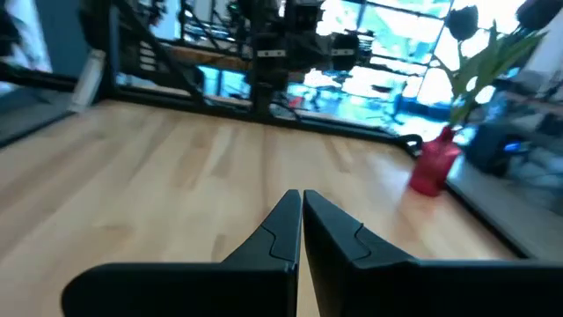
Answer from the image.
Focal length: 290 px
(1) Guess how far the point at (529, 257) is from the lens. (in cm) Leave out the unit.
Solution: 37.7
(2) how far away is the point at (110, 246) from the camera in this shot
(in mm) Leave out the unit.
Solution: 284
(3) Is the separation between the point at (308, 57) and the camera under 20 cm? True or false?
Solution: False.
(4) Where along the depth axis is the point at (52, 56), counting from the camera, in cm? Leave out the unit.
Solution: 283.4
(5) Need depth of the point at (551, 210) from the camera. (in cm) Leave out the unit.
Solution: 257.3
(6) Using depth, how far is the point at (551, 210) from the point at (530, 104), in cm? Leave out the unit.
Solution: 111.2
